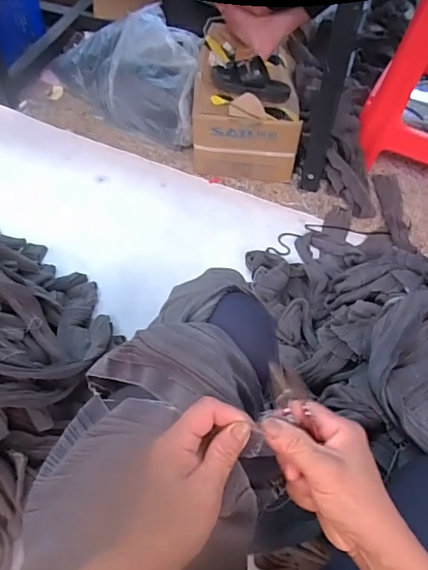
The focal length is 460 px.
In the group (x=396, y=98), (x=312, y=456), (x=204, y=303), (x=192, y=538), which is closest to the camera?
(x=192, y=538)

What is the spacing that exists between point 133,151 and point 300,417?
1.167 metres

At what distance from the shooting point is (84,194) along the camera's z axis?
128.0 cm

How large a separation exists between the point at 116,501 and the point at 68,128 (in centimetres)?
128.2

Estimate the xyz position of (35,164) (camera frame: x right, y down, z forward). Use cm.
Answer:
(-52.5, -35.6, 134.6)

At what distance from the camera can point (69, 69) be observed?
151.8cm

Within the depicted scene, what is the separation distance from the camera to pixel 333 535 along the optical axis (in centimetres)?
36.2

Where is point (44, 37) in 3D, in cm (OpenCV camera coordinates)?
(-58.8, -85.7, 158.7)

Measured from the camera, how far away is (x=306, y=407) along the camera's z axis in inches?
15.17

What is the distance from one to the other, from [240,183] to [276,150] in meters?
0.137

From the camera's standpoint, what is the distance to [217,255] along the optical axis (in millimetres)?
1162

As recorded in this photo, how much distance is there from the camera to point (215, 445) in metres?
0.348

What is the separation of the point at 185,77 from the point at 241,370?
1.098 metres

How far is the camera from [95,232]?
1212mm

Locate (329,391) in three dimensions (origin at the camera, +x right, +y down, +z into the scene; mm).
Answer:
(194, 180, 771)

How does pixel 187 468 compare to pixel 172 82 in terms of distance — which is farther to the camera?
pixel 172 82

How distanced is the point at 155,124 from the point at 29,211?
0.444 metres

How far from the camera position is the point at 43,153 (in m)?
1.362

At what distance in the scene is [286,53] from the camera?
1463 mm

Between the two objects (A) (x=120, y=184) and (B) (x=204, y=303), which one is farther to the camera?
(A) (x=120, y=184)

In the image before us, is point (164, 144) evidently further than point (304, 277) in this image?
Yes

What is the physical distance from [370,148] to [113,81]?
803 mm

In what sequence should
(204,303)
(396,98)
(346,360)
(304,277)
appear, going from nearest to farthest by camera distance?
(204,303) → (346,360) → (304,277) → (396,98)
